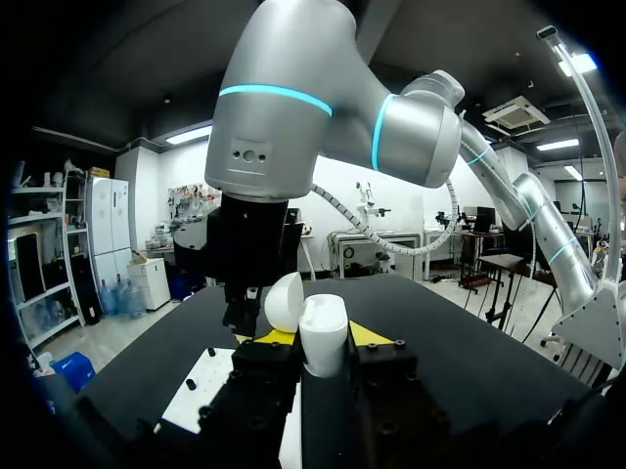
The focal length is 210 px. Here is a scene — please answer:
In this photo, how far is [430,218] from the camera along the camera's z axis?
123.33 inches

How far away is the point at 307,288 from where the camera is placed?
0.594 m

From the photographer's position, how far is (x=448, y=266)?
10.636 ft

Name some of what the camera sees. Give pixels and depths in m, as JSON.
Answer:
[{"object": "case", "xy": [325, 323], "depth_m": 0.109}]

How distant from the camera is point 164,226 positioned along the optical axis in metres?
2.707

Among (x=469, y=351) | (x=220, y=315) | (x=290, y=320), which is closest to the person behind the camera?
(x=290, y=320)

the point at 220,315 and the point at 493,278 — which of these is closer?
the point at 220,315

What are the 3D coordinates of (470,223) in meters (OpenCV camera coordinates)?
(2.249, -0.359, 2.662)

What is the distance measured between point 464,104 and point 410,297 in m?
4.020

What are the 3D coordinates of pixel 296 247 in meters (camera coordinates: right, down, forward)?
(-0.329, 0.017, 2.206)

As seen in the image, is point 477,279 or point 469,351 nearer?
point 469,351

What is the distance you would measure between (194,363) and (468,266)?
3518mm

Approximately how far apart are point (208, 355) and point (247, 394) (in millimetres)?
264

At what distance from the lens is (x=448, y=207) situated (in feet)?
10.324

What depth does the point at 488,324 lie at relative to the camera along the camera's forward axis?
28.5 cm

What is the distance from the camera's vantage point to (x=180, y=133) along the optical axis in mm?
2215

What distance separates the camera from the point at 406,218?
2946 millimetres

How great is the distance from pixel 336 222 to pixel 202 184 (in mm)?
2276
